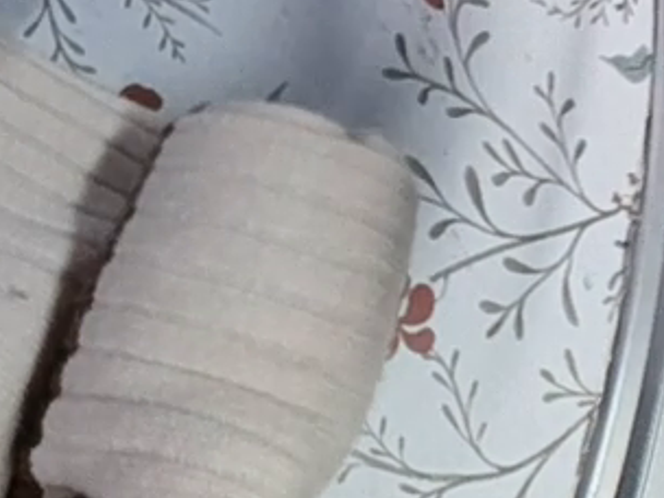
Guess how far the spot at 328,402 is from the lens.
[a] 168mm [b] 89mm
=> [b] 89mm
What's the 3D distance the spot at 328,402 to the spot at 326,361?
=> 5mm
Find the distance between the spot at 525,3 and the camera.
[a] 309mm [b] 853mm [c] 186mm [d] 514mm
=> [c] 186mm
